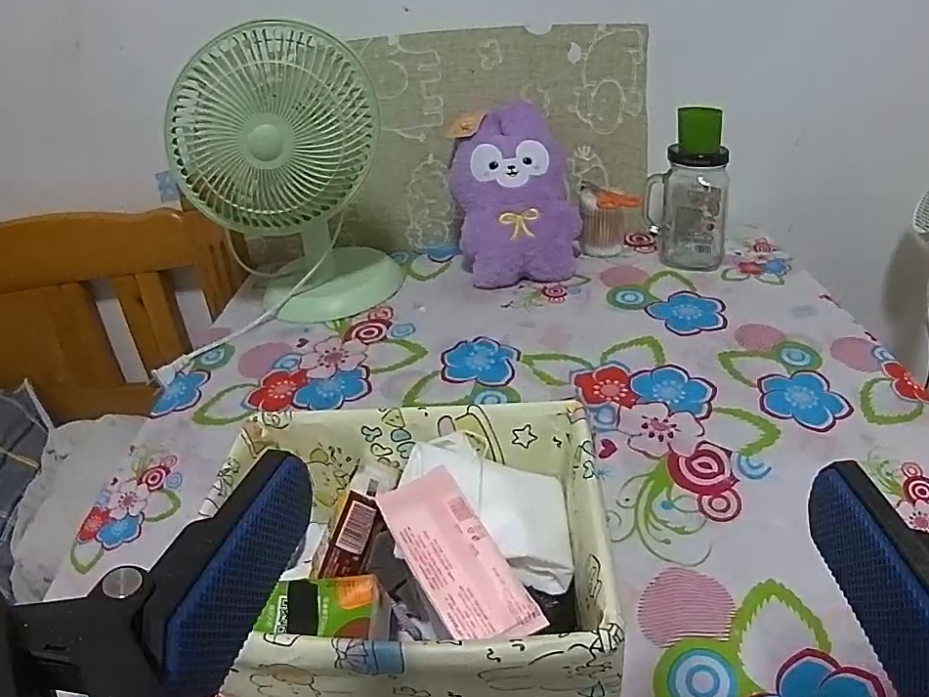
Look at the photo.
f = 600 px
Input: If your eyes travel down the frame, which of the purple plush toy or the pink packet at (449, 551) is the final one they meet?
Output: The pink packet
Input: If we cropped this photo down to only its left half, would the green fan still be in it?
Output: Yes
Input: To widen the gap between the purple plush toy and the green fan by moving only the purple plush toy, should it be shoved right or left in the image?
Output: Right
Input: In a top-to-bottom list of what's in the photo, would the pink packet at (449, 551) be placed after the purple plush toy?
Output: Yes
